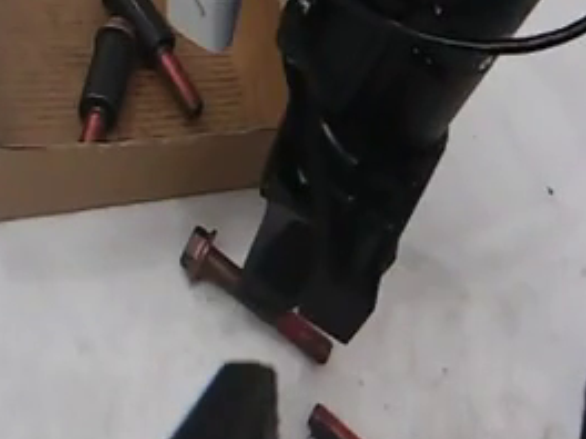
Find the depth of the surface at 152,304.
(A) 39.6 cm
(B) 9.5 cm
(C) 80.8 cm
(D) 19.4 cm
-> (A)
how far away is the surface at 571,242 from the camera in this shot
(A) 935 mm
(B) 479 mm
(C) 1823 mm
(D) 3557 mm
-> (B)
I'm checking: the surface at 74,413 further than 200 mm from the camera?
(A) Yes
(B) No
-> (A)
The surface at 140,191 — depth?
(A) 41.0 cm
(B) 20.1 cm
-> (A)
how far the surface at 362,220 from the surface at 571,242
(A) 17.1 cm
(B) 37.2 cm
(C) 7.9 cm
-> (A)
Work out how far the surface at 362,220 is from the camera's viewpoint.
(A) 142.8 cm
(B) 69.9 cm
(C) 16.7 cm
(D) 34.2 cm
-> (D)
